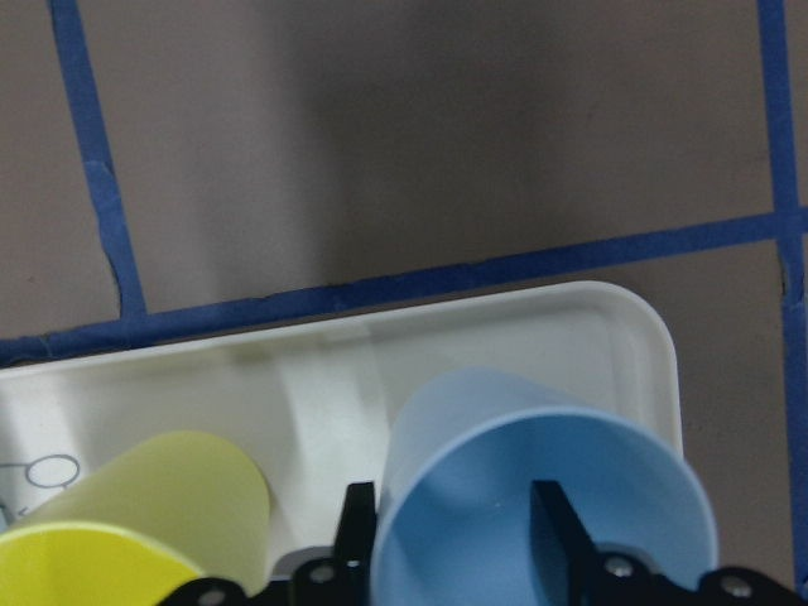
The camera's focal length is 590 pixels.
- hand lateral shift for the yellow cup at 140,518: left 7 cm
